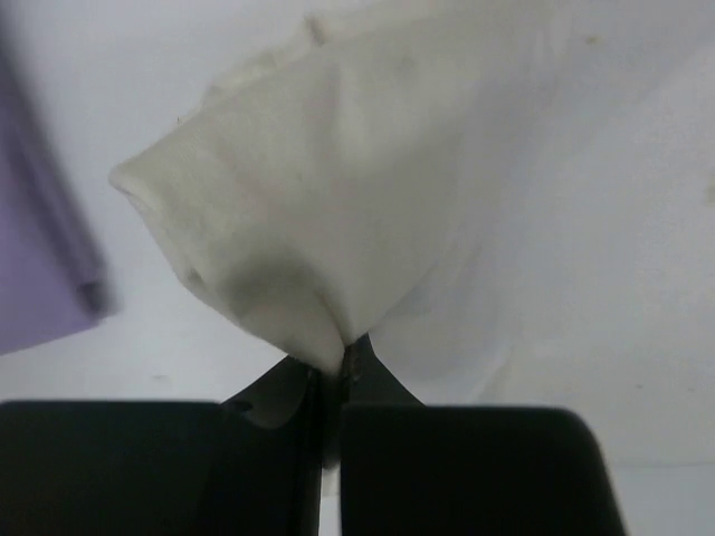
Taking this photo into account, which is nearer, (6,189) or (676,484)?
(6,189)

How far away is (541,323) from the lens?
0.702 ft

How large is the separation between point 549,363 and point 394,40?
167 millimetres

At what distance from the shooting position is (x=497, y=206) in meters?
0.194

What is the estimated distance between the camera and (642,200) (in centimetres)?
19.1

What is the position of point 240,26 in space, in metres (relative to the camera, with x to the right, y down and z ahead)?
(-0.055, -0.116, 0.205)

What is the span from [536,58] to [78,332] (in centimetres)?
27.0

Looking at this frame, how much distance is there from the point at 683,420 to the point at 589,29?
0.194 m

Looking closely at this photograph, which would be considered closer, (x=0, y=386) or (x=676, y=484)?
(x=676, y=484)

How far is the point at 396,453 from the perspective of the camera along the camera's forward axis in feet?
0.104

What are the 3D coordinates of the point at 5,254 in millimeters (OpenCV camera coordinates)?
(-178, -9, 220)

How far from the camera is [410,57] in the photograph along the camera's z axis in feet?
0.541

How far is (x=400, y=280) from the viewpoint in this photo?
187 millimetres

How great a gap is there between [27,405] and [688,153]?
0.232 meters

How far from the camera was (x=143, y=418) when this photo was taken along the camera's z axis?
0.109ft

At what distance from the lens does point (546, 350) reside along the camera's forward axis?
0.716ft

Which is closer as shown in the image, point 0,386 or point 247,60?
point 247,60

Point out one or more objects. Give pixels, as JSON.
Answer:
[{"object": "white cloth", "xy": [336, 201]}]
